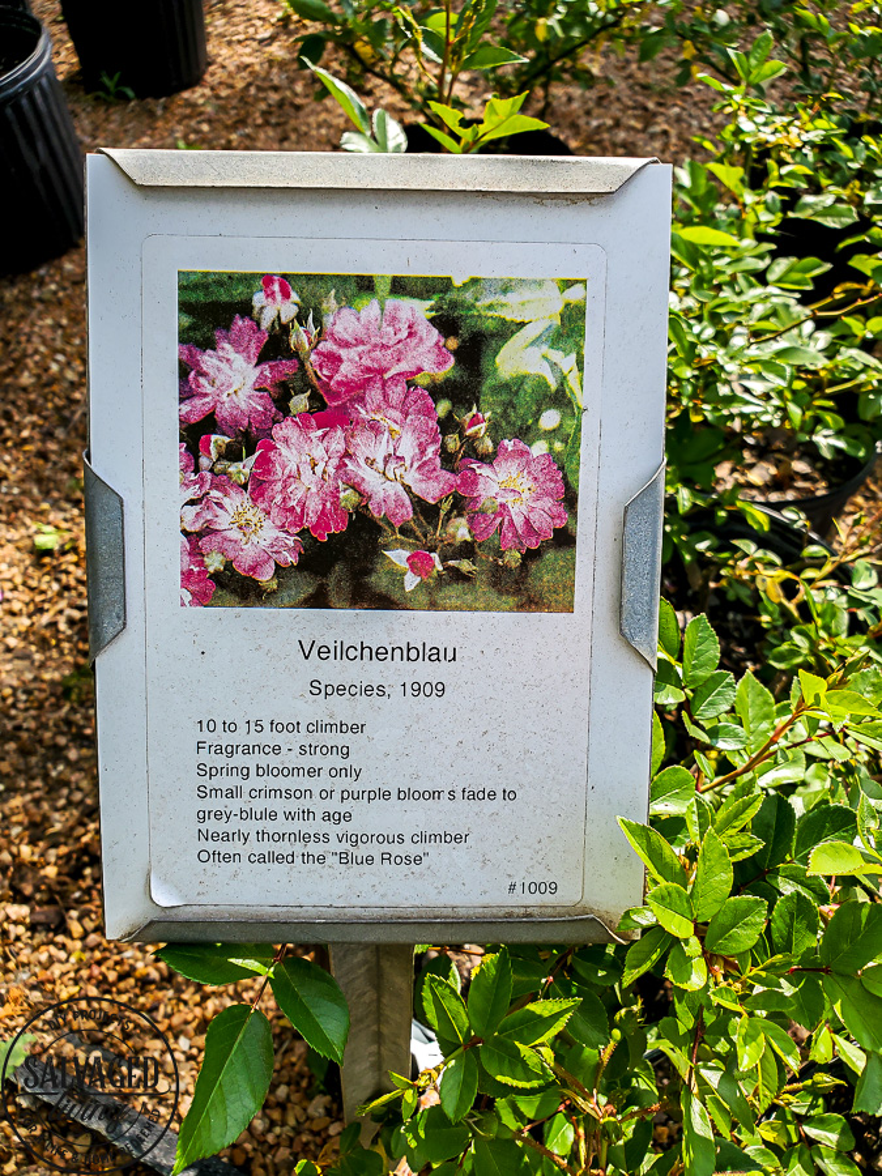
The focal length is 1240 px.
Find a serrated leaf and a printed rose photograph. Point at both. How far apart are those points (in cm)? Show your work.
Serrated leaf: at (217, 961), depth ≈ 37.8 cm
Printed rose photograph: at (378, 439), depth ≈ 37.2 cm
Difference in the image plane ≈ 16.6 cm
Depth difference = 37.8 − 37.2 = 0.6 cm
Distance = √(difference in the image plane² + depth difference²) = √(16.6² + 0.6²) = 16.6 cm
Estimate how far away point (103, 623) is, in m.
0.372
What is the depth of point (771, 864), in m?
0.397
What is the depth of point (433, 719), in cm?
37.9
